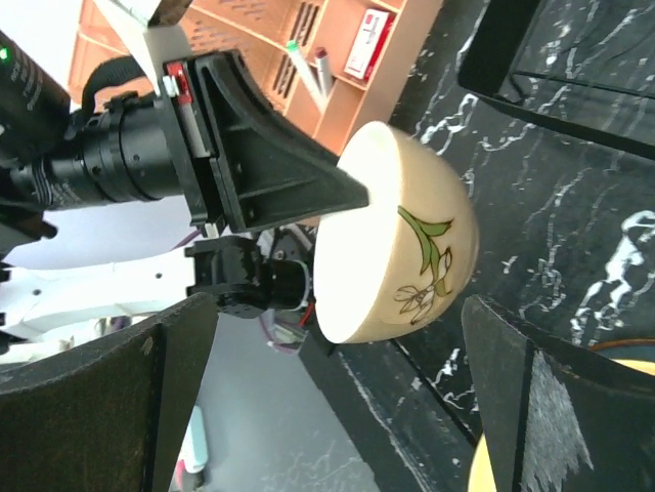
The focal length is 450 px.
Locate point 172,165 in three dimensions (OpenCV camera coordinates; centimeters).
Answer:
(-8.7, -4.5, 25.8)

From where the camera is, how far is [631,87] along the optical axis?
28.3 cm

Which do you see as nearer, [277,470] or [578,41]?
[578,41]

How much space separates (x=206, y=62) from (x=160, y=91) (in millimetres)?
28

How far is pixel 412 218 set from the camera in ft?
0.611

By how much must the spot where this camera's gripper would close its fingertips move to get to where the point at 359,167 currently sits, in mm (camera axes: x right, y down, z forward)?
(15, -63, 100)

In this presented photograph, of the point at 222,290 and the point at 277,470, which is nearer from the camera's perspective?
the point at 222,290

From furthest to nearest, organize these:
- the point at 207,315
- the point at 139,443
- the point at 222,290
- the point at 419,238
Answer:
the point at 222,290 → the point at 419,238 → the point at 207,315 → the point at 139,443

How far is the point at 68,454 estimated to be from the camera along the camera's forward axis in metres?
0.076

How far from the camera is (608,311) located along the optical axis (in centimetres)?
27.9

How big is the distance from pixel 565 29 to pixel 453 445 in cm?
34.7

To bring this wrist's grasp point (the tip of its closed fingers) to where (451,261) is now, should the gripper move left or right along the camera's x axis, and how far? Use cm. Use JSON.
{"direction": "right", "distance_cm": 5.4}

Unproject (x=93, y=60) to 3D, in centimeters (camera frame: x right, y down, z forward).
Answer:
(-30.9, -24.5, 61.0)

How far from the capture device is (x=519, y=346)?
95 millimetres

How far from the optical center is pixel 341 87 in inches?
18.76

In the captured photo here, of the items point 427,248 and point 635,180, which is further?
point 635,180

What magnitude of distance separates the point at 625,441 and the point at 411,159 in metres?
0.155

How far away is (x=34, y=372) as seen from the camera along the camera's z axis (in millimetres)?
84

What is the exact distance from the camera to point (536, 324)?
31.9 centimetres

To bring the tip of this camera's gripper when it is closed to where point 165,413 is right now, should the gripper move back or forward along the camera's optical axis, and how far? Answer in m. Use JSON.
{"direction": "back", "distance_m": 0.037}

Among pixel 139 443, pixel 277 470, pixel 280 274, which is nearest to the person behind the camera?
pixel 139 443

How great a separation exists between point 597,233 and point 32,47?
67.0 centimetres

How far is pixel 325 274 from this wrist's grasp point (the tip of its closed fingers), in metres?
0.113

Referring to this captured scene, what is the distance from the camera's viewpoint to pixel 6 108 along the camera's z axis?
0.714ft

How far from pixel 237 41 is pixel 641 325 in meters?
0.625

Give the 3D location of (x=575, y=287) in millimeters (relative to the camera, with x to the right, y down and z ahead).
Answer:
(175, 29, 299)

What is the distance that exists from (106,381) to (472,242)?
0.167 meters
